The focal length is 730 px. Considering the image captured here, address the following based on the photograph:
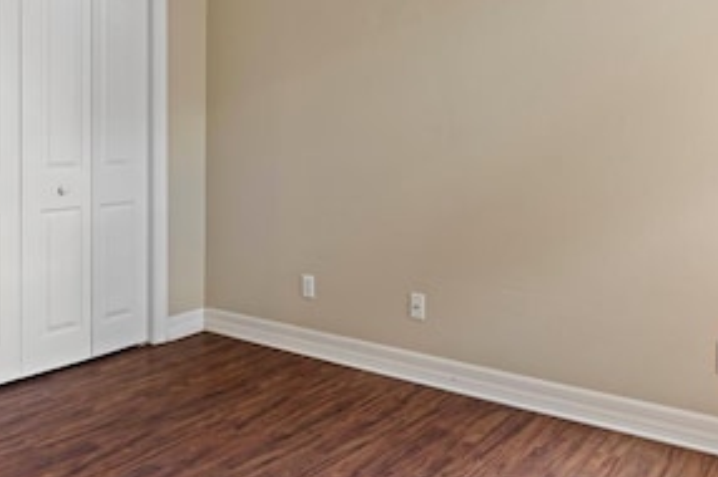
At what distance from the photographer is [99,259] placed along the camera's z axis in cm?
383

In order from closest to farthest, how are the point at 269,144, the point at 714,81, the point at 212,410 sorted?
the point at 714,81, the point at 212,410, the point at 269,144

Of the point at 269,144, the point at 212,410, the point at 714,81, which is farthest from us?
the point at 269,144

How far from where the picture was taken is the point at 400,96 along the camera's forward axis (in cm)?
350

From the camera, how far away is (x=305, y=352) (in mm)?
4026

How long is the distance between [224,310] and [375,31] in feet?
6.10

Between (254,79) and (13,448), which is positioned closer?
(13,448)

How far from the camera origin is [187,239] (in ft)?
13.9

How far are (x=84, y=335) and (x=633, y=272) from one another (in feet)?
8.67

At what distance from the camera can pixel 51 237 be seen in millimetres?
3575

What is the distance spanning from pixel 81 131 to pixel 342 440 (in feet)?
6.51

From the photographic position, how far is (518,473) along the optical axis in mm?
2784

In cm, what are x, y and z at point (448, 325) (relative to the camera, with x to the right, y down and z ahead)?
(40, 38, 354)

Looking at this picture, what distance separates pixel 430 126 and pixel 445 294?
2.59 ft

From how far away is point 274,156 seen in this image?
13.1 feet

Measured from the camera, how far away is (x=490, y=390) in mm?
3453

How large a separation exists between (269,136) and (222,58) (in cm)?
58

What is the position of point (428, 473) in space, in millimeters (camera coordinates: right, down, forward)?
(235, 809, 2772)

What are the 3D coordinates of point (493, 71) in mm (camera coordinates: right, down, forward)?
(592, -753, 3218)

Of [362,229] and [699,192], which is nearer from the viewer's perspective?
[699,192]

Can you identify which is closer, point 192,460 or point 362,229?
point 192,460

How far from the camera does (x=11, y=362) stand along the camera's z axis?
11.4 ft

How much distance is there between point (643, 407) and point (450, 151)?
4.27 ft
